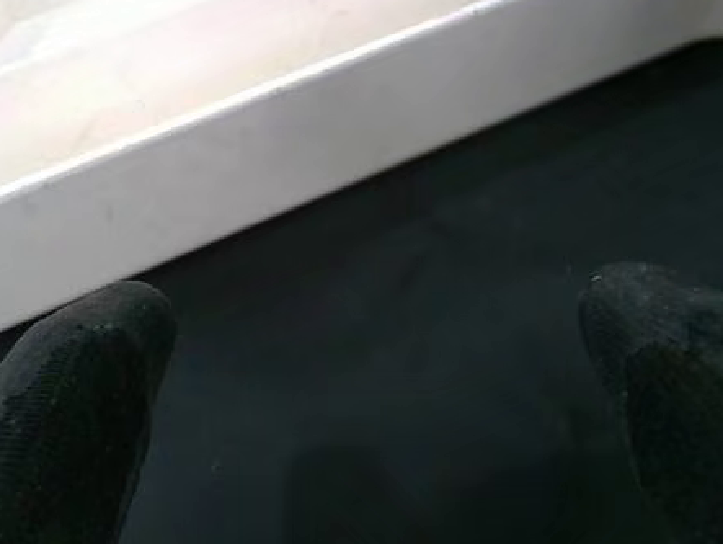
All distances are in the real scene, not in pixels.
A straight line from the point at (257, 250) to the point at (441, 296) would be 5.0 centimetres long.
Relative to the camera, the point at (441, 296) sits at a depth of 16.8 centimetres.
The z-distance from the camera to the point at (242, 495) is 14.1 centimetres.
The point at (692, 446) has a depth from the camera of 7.7 centimetres.
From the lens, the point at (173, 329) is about 10.0 centimetres away.
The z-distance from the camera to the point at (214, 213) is 16.8 centimetres.
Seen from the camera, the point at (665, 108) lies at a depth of 19.5 centimetres.
